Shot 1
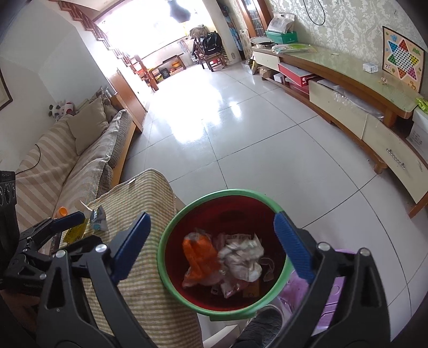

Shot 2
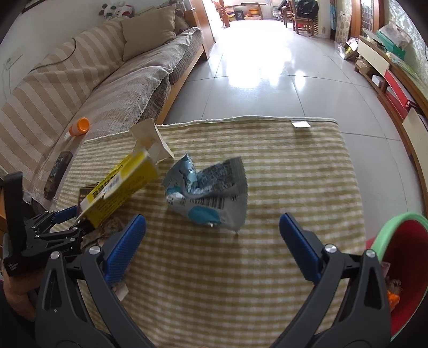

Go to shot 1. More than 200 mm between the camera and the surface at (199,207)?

yes

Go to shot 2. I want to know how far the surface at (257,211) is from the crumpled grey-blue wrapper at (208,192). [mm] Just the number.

54

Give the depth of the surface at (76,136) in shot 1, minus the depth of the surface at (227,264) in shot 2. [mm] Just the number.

1104

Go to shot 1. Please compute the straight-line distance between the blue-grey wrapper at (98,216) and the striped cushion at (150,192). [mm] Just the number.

174

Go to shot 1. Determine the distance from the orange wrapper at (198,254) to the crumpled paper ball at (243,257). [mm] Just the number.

82

